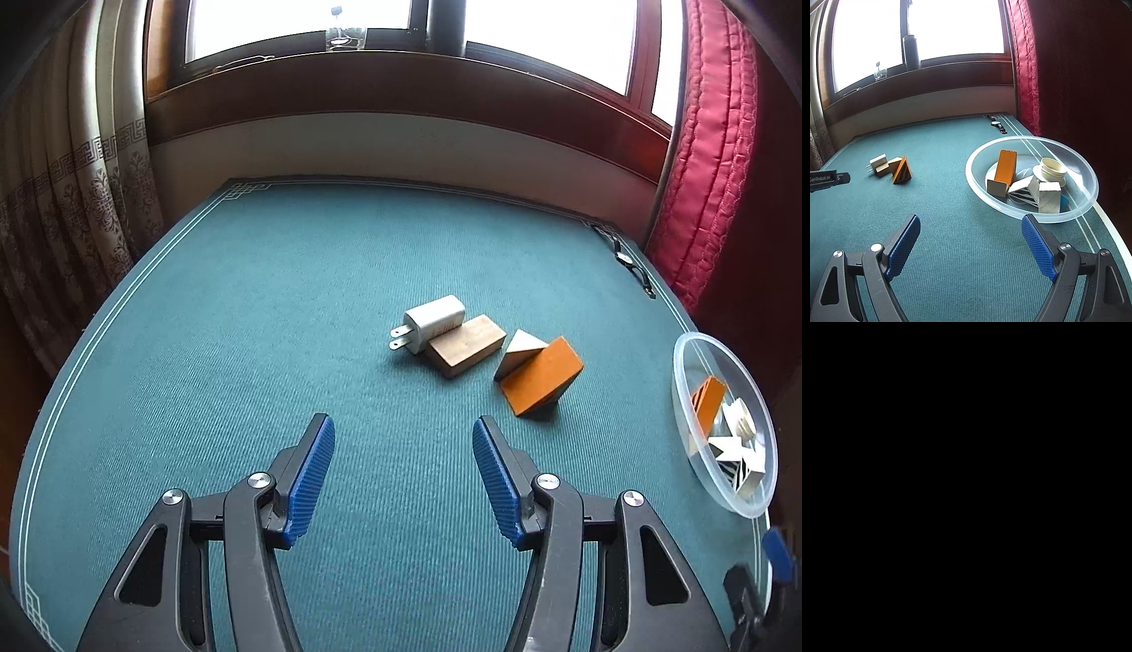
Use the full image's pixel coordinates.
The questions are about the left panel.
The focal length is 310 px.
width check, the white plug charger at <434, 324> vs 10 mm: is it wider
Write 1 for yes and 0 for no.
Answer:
1
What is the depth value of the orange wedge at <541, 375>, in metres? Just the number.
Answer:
0.20
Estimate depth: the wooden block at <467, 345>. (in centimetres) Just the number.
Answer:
22
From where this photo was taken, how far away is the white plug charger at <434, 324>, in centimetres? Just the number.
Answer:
21
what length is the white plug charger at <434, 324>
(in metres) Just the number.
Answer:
0.06
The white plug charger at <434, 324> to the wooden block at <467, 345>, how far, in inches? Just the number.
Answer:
1
